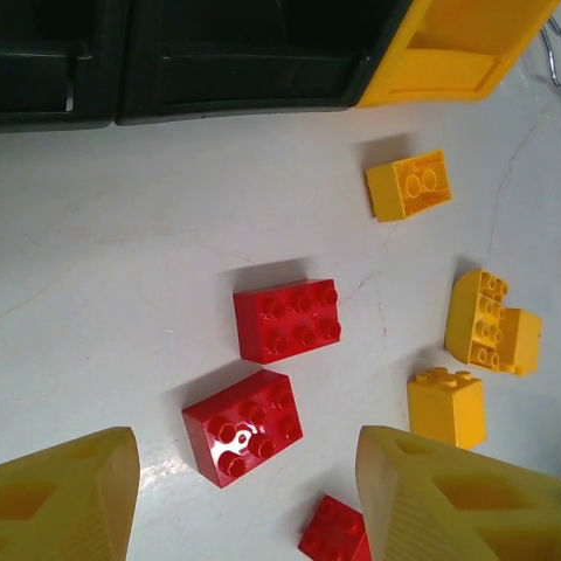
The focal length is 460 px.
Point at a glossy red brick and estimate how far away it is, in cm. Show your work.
Pixel: (241, 427)
Opposite edges: (194, 452), (294, 401)
Span in the image = √((294 - 194)² + (452 - 401)²) = 112 px
Real span ≈ 5.0 cm
Distance from the camera = focal length · real span / span in the image = 460 · 5.0 / 112 = 20.5 cm
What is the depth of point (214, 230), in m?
0.212
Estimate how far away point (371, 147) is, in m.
0.270
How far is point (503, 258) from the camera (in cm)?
35.0
